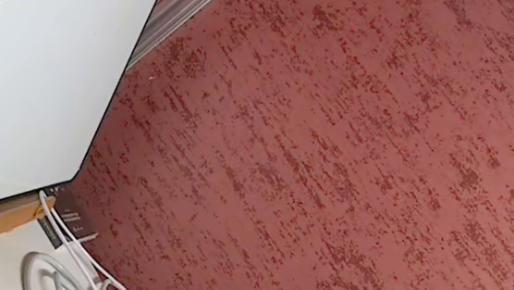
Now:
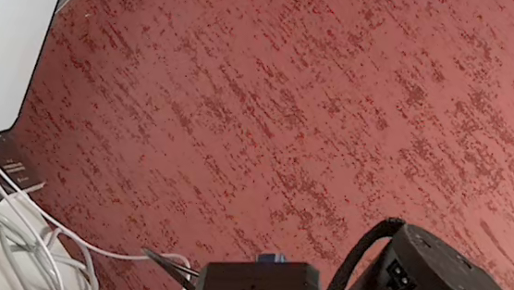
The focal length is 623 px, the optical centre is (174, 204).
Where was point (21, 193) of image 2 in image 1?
[76, 242]
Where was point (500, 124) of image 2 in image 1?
out of view
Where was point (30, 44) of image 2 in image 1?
[99, 102]
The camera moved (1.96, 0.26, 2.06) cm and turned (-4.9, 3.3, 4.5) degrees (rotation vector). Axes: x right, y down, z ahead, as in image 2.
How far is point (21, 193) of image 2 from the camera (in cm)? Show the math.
Match in image 1: (76, 242)
Lens distortion: small
Corrected for the turn = (76, 242) rotated by (4.9, -3.3, -4.5) degrees = (40, 198)
Disparity in x = 40 - 21 = 19 px
Pixels from centre = 40 - 174 = -134 px
Depth = (focal length * move right - pixels from centre * move ahead) / disparity = (623 * 1.96 - (-134) * 2.06) / 19 = (1221.08 - (-276.04)) / 19 = 1497.12 / 19 = 78.8 cm
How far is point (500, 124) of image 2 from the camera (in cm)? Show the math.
Match in image 1: out of view, so can't triangulate
Depth by eye ≈ 77.1 cm
